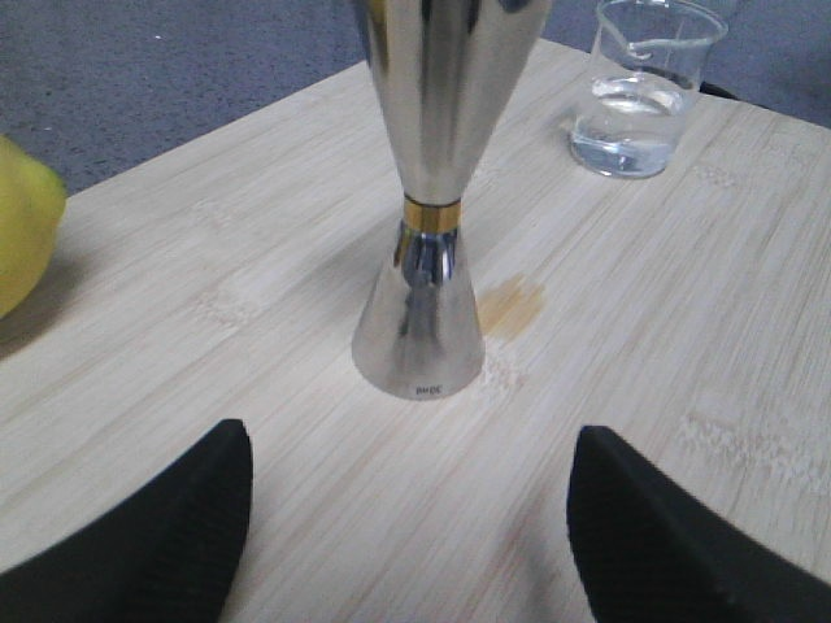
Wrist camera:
(1) If the robot grabbed the lemon at column 33, row 194 when it meant to grab the jigger at column 446, row 59, did it err to the left or right?
Solution: left
(2) Which appears later when sweeping across the photo from left to right, the lemon at column 33, row 194 or the jigger at column 446, row 59?
Solution: the jigger
